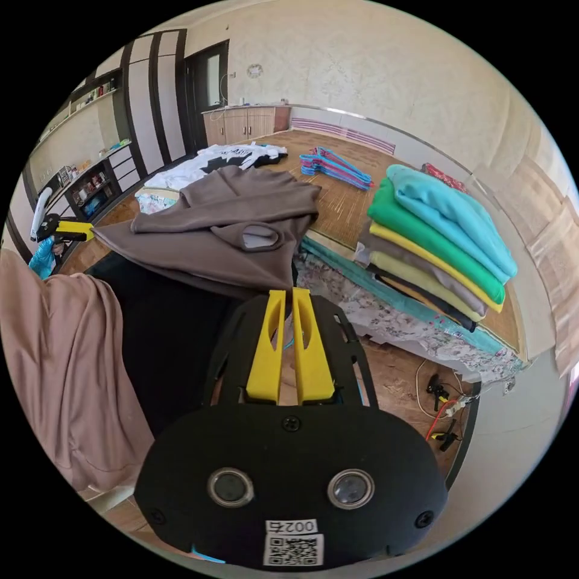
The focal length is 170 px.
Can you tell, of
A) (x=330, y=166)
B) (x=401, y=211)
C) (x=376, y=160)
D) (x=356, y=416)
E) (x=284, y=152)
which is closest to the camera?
(x=356, y=416)

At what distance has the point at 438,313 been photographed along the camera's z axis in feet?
1.286

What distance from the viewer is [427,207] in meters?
0.192

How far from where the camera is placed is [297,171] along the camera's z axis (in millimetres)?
693

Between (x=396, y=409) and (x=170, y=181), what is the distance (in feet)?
5.299

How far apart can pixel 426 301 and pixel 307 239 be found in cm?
34.3

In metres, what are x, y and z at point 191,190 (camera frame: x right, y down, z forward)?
(-0.360, -0.365, 0.478)

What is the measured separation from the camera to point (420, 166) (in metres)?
1.311

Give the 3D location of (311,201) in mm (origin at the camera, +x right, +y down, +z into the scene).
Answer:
(60, -274, 468)

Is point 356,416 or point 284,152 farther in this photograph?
point 284,152

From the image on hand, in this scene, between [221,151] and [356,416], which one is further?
[221,151]

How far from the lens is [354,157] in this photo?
41.28 inches

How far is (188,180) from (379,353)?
51.10 inches

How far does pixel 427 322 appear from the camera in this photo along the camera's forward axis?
431mm

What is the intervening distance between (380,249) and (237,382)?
33.7 cm

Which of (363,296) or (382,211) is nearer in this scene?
(382,211)

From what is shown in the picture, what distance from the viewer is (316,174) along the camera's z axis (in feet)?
2.283

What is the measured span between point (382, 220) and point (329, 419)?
291 millimetres

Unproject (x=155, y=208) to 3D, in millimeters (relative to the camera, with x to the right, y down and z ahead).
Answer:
(-690, -421, 624)

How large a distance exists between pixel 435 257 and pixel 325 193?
1.643 ft

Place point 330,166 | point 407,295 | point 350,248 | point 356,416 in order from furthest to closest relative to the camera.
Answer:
1. point 330,166
2. point 350,248
3. point 407,295
4. point 356,416

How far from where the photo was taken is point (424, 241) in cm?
22.4

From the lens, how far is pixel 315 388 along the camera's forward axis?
0.061 metres
